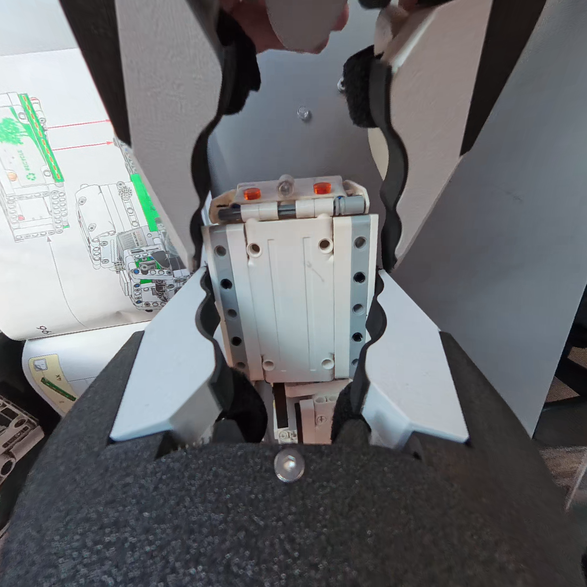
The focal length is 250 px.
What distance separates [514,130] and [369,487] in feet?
0.934

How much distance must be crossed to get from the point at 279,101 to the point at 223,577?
9.18 inches

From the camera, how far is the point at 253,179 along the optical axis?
19.4 centimetres

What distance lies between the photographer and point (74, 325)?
199 millimetres

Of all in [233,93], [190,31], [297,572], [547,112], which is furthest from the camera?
[547,112]

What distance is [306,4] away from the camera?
75 mm

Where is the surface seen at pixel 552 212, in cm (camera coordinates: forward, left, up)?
(22.6, -23.8, 7.5)

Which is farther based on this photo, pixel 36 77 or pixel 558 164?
pixel 558 164

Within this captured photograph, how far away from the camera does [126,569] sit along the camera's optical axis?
1.48 inches

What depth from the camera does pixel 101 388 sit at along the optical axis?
0.224ft

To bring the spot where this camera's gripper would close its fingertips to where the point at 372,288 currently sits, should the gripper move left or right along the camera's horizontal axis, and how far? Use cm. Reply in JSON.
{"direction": "right", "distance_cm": 3.8}

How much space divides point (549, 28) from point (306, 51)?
9.07 inches

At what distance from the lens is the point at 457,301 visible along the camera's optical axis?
0.802ft

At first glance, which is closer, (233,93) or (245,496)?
(245,496)

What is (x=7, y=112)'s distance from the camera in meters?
0.164

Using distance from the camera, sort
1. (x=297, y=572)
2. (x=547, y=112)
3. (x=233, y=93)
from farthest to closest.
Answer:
(x=547, y=112) → (x=233, y=93) → (x=297, y=572)

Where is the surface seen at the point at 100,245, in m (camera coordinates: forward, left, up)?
(0.184, 0.144, 0.036)

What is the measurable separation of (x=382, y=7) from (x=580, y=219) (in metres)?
0.299

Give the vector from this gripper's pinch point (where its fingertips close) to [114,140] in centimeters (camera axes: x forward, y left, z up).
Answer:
(2.1, 12.6, 9.4)

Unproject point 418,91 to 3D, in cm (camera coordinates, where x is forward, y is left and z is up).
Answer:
(7.2, -3.7, 5.9)

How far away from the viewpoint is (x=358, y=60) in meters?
0.087

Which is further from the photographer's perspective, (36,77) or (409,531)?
(36,77)

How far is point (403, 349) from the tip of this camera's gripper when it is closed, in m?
0.086

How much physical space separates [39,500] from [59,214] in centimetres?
20.3

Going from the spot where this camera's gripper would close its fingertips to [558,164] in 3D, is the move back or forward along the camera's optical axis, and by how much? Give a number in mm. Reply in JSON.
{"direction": "forward", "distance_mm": 61}

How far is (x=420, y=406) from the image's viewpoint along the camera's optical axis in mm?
65

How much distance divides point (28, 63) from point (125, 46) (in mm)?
185
